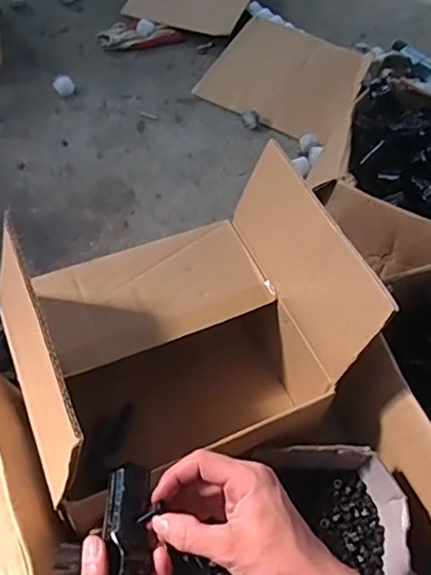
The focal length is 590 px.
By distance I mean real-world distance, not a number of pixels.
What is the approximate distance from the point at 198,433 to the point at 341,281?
28.1 cm

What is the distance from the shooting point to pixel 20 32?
48.00 inches

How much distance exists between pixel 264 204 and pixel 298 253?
8.1cm

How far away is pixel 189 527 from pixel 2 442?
0.268 meters

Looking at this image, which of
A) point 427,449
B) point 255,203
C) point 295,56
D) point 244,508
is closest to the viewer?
point 244,508

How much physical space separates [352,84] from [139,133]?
0.427 m

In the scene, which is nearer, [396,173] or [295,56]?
[396,173]

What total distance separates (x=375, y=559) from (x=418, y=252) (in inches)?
16.64

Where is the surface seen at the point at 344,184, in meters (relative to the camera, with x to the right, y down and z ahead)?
(0.190, -0.153, 0.859)

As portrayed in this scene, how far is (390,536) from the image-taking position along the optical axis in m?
0.652

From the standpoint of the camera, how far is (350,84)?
1133 millimetres

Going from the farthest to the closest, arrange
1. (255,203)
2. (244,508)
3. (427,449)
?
1. (255,203)
2. (427,449)
3. (244,508)

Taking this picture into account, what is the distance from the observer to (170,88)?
3.799 feet

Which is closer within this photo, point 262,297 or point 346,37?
point 262,297

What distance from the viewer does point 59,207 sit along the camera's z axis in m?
0.952

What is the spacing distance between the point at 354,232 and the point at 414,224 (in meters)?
0.096

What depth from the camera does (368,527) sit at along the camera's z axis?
0.673 meters

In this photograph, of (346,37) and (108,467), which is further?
(346,37)

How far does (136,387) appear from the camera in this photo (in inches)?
29.30

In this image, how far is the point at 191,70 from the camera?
3.928 feet

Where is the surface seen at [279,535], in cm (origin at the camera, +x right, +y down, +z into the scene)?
(4.4, 16.9, 40.8)

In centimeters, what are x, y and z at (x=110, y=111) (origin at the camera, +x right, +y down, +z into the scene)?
(-20.1, -33.8, 111.0)

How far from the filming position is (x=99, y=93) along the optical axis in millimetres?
1137
